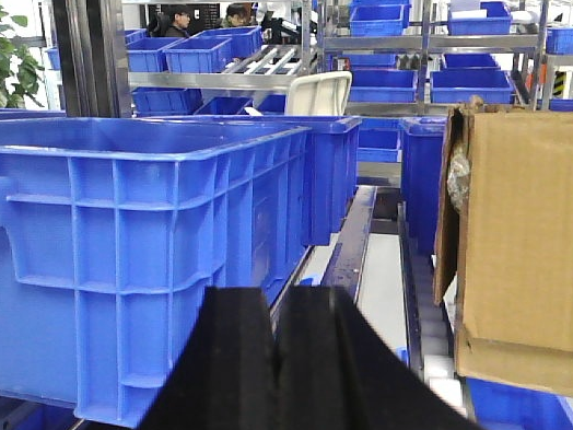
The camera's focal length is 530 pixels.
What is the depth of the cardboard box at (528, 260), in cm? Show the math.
Physical size ≈ 19.6 cm
Opposite edges: (528, 112), (528, 386)
Size in the image = 386 - 112 = 274 px
Depth = focal length · physical size / size in the image = 530 · 19.6 / 274 = 37.9 cm
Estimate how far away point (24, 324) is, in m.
0.344
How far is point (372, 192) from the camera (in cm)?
110.7
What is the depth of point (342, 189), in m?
0.816
